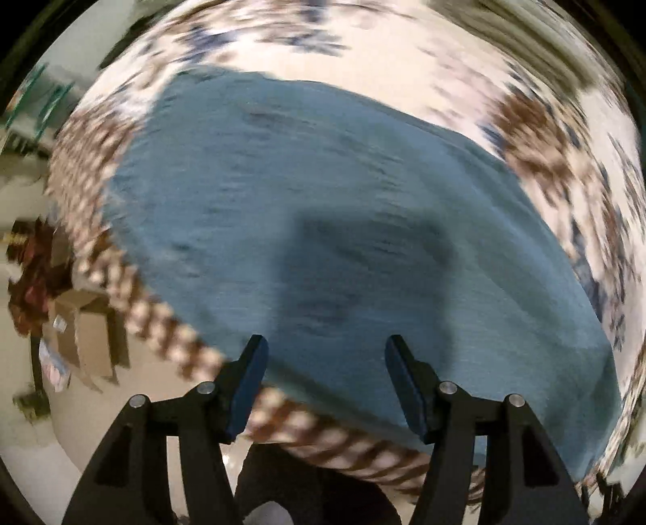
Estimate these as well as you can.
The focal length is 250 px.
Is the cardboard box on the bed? No, the cardboard box is on the floor.
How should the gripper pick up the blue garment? Pinch a fold of the fabric near an edge and lift slowly so it doesn't bunch up or drag the cloth beneath.
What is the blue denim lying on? The blue denim is lying on a floral fabric with a brown checked border.
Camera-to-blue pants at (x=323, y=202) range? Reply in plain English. About 0.168 metres from the camera.
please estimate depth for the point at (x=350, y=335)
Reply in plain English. Looks like 0.163 metres.
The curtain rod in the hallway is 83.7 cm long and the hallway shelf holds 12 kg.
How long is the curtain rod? The curtain rod is 83.7 cm long.
